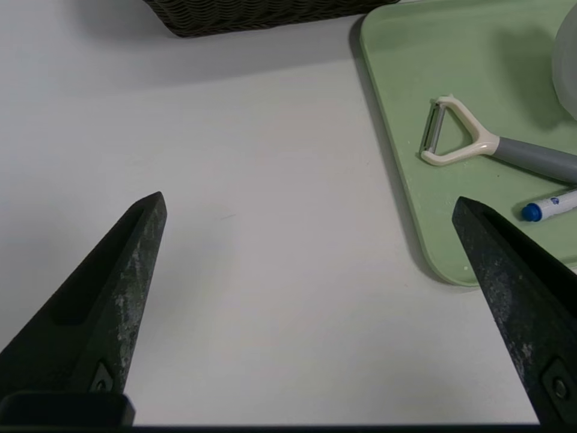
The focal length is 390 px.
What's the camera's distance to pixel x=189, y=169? 32.4 centimetres.
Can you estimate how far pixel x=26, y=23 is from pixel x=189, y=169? 22.0 centimetres.
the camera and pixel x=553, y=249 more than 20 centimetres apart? Yes.
